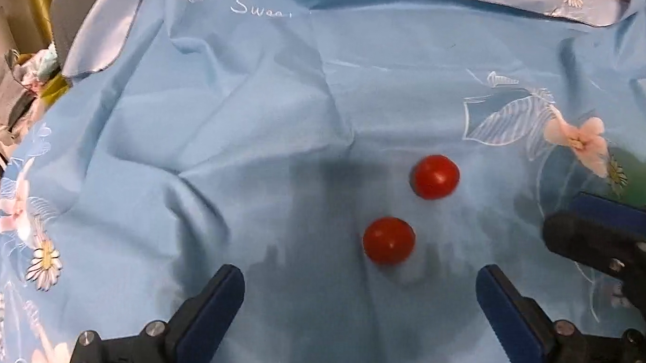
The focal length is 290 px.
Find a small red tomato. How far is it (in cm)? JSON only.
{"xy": [388, 241], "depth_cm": 14.9}
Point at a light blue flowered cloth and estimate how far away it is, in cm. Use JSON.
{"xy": [245, 114], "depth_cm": 17.9}
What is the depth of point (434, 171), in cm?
17.5
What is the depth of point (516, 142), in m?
0.205
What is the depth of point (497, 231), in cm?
17.9
